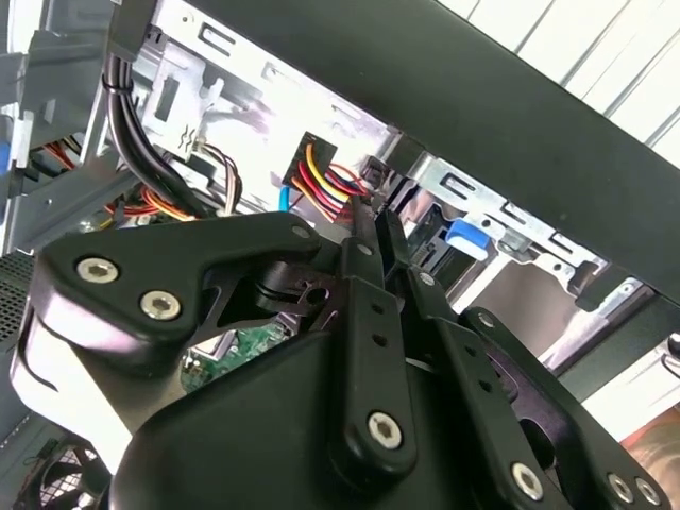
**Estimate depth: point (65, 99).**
Looking through the camera, point (65, 99) is about 251 mm away.

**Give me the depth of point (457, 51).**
Point (457, 51) has a depth from the camera of 121 mm.

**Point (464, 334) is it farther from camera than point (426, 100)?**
No

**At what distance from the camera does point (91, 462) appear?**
The camera's distance to point (91, 462) comes out to 350 mm.

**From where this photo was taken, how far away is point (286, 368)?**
From where the picture was taken, point (286, 368) is about 76 mm away.

